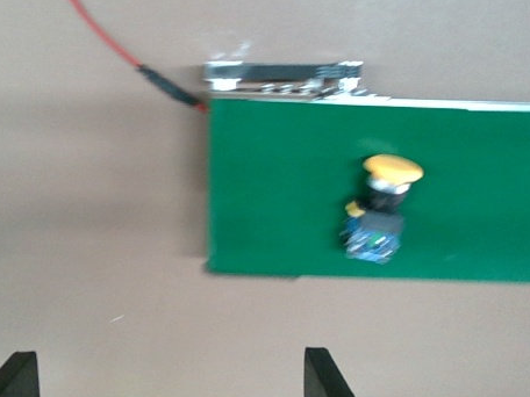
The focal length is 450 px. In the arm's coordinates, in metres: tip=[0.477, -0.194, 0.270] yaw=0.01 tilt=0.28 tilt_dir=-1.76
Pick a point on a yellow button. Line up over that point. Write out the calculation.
Yellow button: pixel (396, 170)
Going straight down, the gripper lands at: (207, 151)
Error right in the picture ≈ 0.147 m
Error up in the picture ≈ 0.008 m (measured in the arm's xy plane; from this camera angle, the point appears below the landing spot)
Picture right, in the arm's axes = (cos(yaw), sin(yaw)) = (cos(0.01), sin(0.01)) = (1.000, 0.010)
Picture up, in the arm's axes = (-sin(yaw), cos(yaw)) = (-0.010, 1.000)
Move = error right * picture right + error up * picture up = 0.147 * (1.000, 0.010) + 0.008 * (-0.010, 1.000) = (0.147, 0.009) m
Goal = tip + move = (0.477, -0.194) + (0.147, 0.009) = (0.624, -0.185) m
Length of the move = sqrt(0.147^2 + 0.009^2) = 0.147 m
Lined up to begin with (within 0.02 m)? 0.147 >= 0.02, so no
